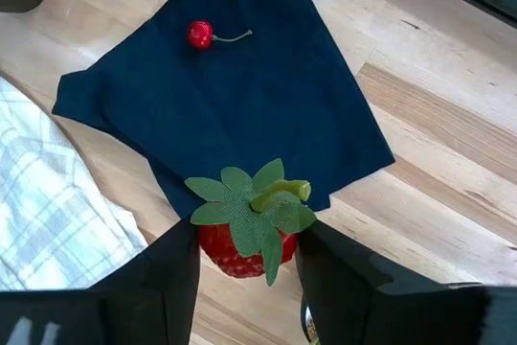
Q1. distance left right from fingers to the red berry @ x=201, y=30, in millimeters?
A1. Left by 28 millimeters.

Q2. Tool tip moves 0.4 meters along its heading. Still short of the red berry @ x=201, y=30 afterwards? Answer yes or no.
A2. No.

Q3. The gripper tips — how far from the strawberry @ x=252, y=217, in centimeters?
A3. 1.7 centimeters.

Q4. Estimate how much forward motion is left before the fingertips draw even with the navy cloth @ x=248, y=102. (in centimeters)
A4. 18.4 centimeters.

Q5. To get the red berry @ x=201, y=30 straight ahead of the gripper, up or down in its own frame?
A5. Up.

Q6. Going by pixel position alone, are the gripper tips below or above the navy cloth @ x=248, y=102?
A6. Below.

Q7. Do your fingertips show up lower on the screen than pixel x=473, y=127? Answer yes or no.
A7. Yes.

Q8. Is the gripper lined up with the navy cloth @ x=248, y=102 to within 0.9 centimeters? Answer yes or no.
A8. No.

